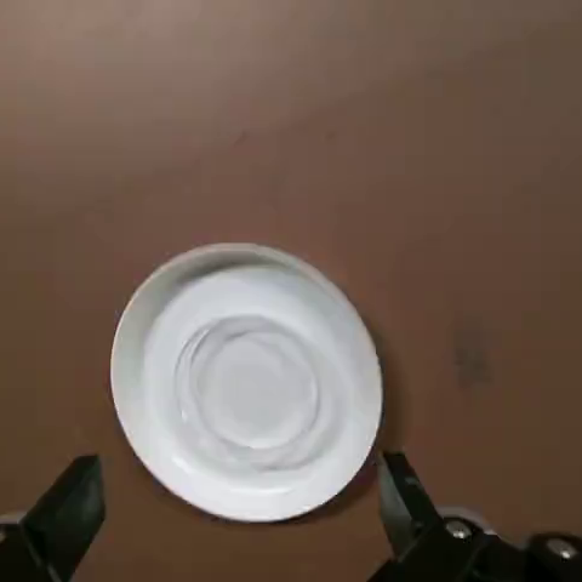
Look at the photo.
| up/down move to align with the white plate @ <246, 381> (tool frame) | 25mm down |
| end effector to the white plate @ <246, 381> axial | 165mm |
